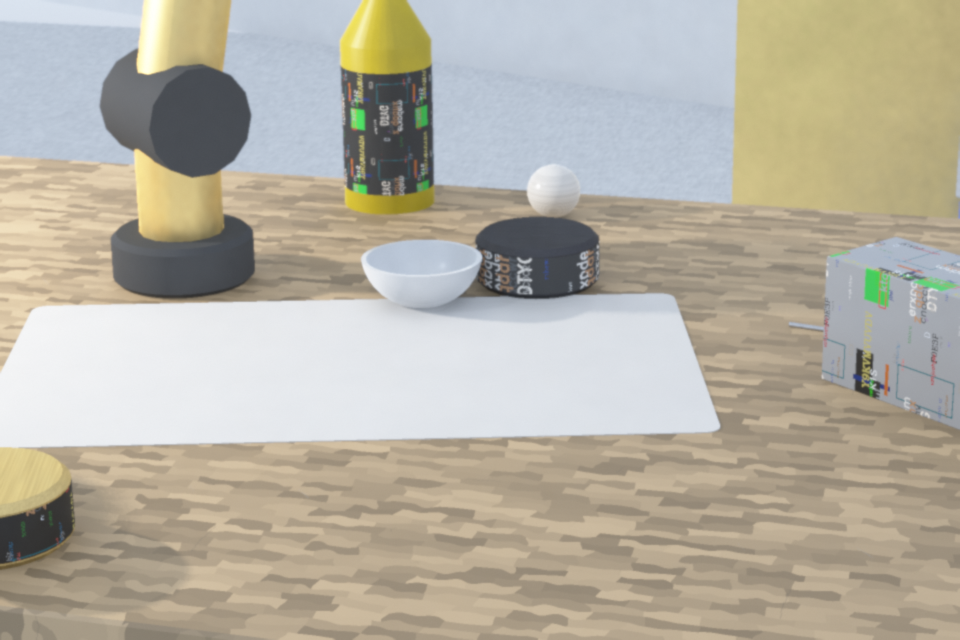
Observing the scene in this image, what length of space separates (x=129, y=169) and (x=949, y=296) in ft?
2.621

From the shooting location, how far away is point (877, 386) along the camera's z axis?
1286 mm

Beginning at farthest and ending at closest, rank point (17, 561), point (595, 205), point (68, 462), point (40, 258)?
1. point (595, 205)
2. point (40, 258)
3. point (68, 462)
4. point (17, 561)

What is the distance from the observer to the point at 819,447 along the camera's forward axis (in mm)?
1221

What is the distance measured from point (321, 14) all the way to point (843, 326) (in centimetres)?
482.2

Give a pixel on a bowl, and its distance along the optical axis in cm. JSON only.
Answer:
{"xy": [421, 271], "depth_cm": 149.2}

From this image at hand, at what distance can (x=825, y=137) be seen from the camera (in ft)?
9.336

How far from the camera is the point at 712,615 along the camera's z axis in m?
1.030

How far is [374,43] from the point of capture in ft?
5.318

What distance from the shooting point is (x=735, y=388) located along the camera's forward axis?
4.294 feet

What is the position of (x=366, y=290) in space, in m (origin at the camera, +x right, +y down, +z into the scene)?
(-0.078, -0.020, 1.491)

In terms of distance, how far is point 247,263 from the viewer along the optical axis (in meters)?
1.501

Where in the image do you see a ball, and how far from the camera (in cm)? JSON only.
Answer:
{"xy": [553, 191], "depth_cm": 162.5}

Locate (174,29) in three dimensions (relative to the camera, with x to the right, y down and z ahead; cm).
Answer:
(-20.2, -19.2, 144.1)

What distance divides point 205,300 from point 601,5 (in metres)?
4.063

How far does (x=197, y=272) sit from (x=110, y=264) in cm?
10.9

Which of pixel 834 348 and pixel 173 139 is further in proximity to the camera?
pixel 173 139

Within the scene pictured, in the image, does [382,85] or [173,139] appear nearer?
[173,139]

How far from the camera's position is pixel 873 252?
4.268 feet
